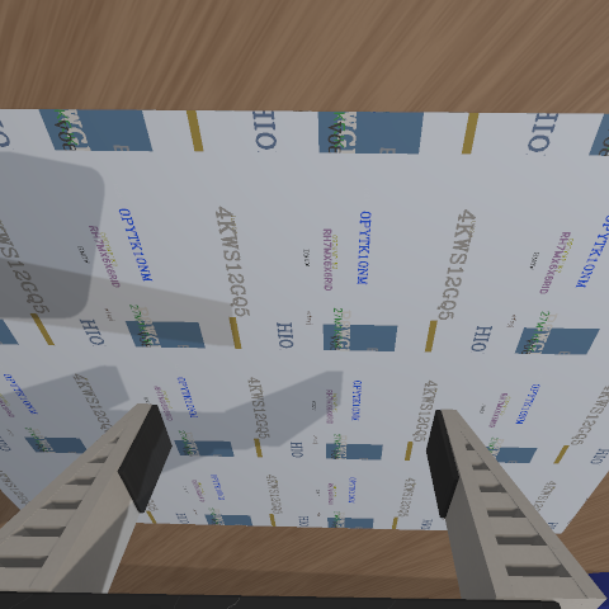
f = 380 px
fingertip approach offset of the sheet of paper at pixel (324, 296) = 32 mm
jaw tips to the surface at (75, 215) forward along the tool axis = 32 mm
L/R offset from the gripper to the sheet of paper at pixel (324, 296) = Right by 7 mm
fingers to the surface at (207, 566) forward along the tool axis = 40 mm
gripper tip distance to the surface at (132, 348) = 71 mm
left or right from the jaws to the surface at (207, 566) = Left
